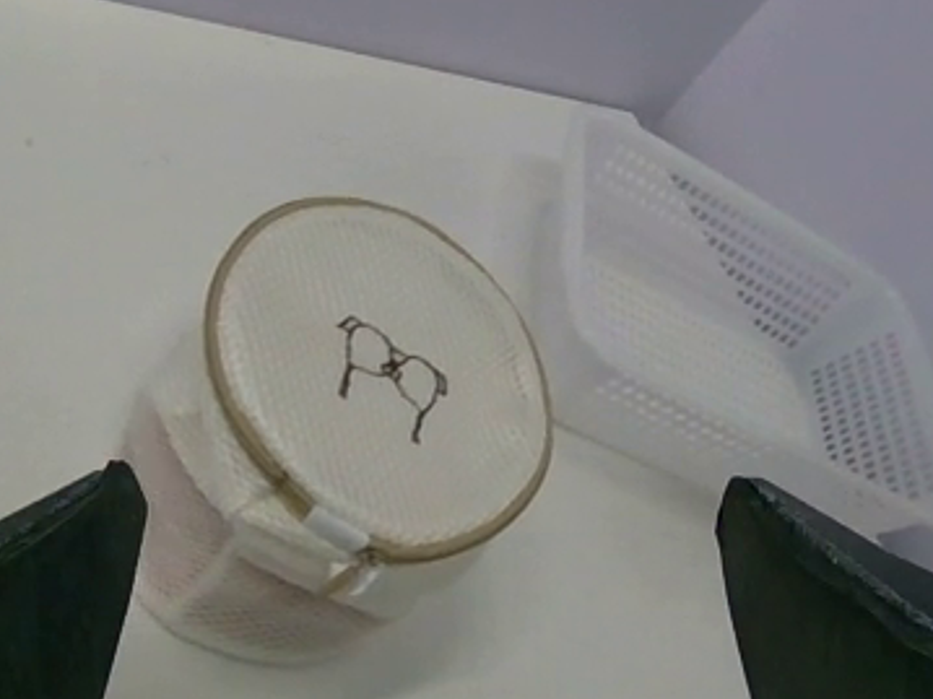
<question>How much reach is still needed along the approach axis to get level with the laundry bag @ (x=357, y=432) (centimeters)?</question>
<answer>15.3 cm</answer>
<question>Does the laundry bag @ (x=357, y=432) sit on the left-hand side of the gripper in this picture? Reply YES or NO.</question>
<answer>YES</answer>
